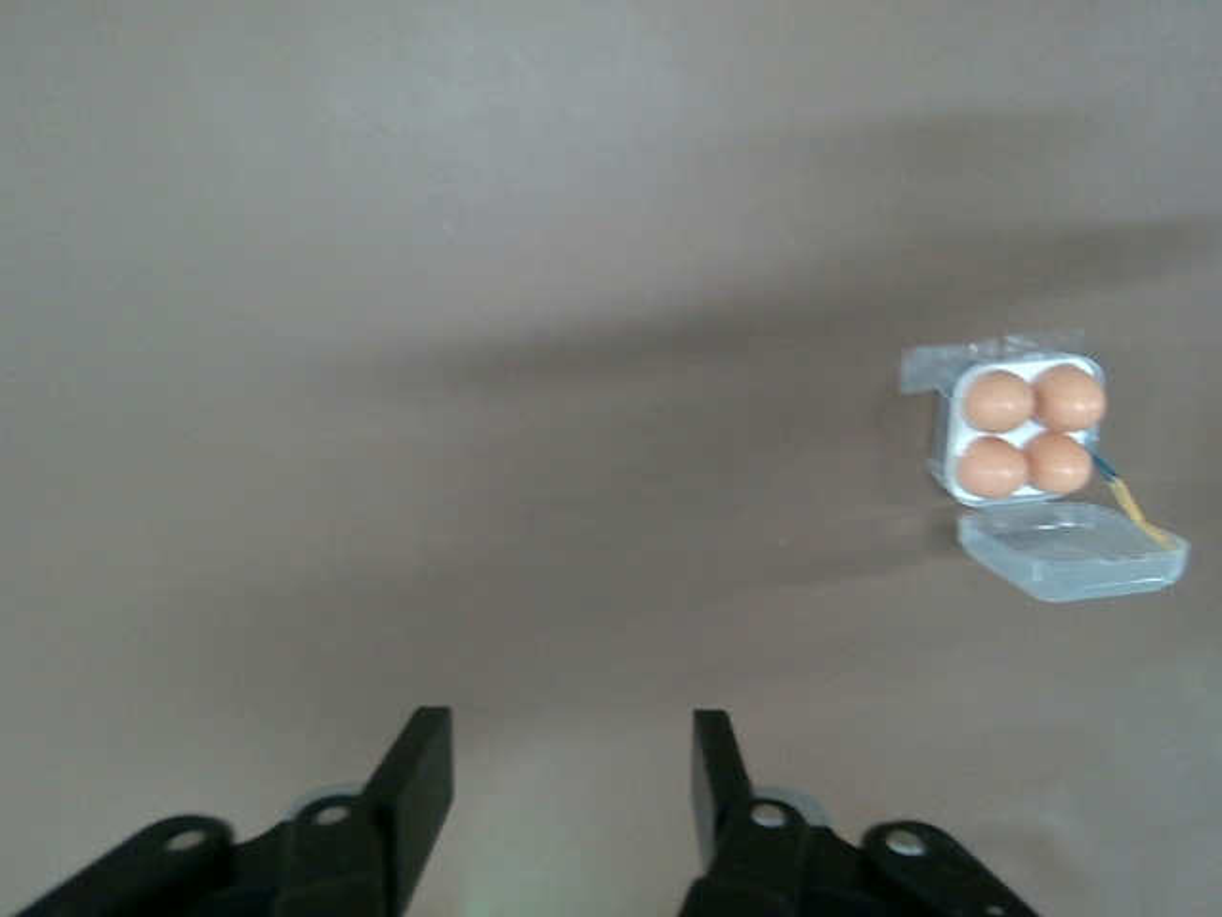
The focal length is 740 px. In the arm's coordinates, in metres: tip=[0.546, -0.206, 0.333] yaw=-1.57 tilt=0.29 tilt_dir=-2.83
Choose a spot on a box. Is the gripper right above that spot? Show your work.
Box: pixel (944, 434)
Where the gripper would land: (550, 377)
Error right in the image ≈ 0.262 m
Error up in the image ≈ -0.045 m
Image right, in the arm's axes = (cos(yaw), sin(yaw)) = (cos(-1.57), sin(-1.57)) = (0.001, -1.000)
Image up, in the arm's axes = (-sin(yaw), cos(yaw)) = (1.000, 0.001)
Move = error right × image right + error up × image up = 0.262 × (0.001, -1.000) + (-0.045) × (1.000, 0.001) = (-0.045, -0.262) m
Goal = tip + move = (0.546, -0.206) + (-0.045, -0.262) = (0.501, -0.468) m
Distance to move = √((-0.045)² + (-0.262)²) = 0.266 m
Lined up (within 0.02 m)? 0.266 ≥ 0.02, so no
